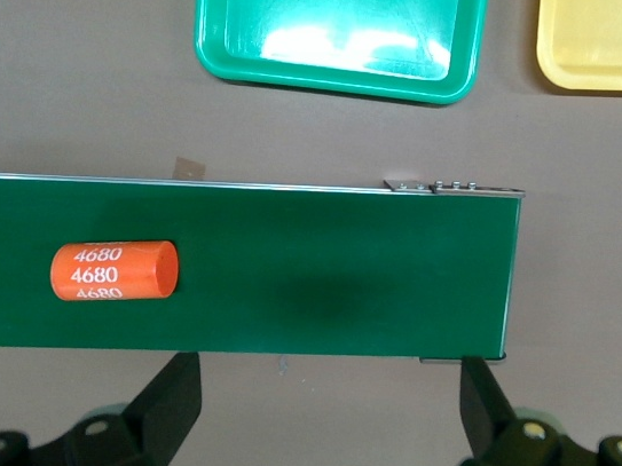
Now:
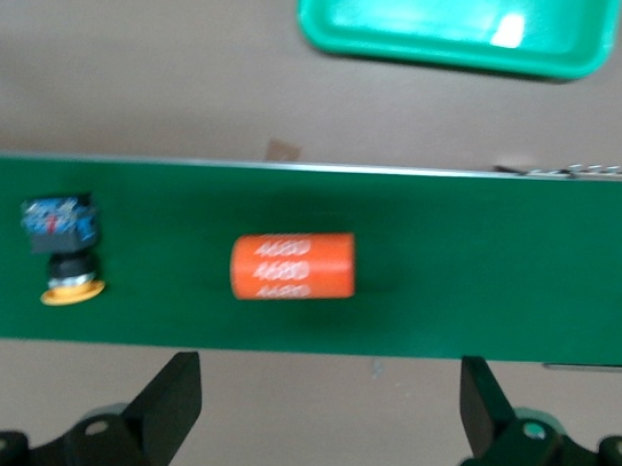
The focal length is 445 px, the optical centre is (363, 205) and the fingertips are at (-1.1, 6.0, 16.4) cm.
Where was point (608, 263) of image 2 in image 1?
[472, 268]
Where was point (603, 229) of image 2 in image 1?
[464, 238]
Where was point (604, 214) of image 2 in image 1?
[464, 225]
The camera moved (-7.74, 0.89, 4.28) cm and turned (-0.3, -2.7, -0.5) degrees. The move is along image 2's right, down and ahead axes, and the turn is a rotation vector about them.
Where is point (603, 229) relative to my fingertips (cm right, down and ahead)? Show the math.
In image 1: (464, 238)
Lens distortion: small
With the camera's turn undone = (464, 238) rotated by (0.3, 2.7, 0.5) degrees = (486, 237)
Disparity in x = 486 - 603 = -117 px
Pixels from centre = 486 - 363 = 123 px
Depth = (focal length · move right - pixels from centre · move ahead) / disparity = (445 · (-7.74) - 123 · 4.28) / (-117) = (-3444.3 - 526.44) / (-117) = -3970.74 / (-117) = 33.9 cm
Right of the camera = (x - centre x) · depth / focal length = (603 - 363) · 33.9 / 445 = 18.3 cm
Down from the camera = (y - centre y) · depth / focal length = (229 - 205) · 33.9 / 445 = 1.8 cm
Offset = (right, down, depth) - fingertips = (18.3, 1.8, 33.9) - (-1.1, 6.0, 16.4) = (19.4, -4.2, 17.5) cm
Between the fingers? no
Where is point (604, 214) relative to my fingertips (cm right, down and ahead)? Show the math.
In image 1: (464, 225)
Lens distortion: small
With the camera's turn undone = (464, 225) rotated by (0.3, 2.7, 0.5) degrees = (486, 224)
Disparity in x = 486 - 604 = -118 px
Pixels from centre = 486 - 363 = 123 px
Depth = (focal length · move right - pixels from centre · move ahead) / disparity = (445 · (-7.74) - 123 · 4.28) / (-118) = (-3444.3 - 526.44) / (-118) = -3970.74 / (-118) = 33.7 cm
Right of the camera = (x - centre x) · depth / focal length = (604 - 363) · 33.7 / 445 = 18.3 cm
Down from the camera = (y - centre y) · depth / focal length = (214 - 205) · 33.7 / 445 = 0.7 cm
Offset = (right, down, depth) - fingertips = (18.3, 0.7, 33.7) - (-1.1, 6.0, 16.4) = (19.4, -5.3, 17.3) cm
Between the fingers? no
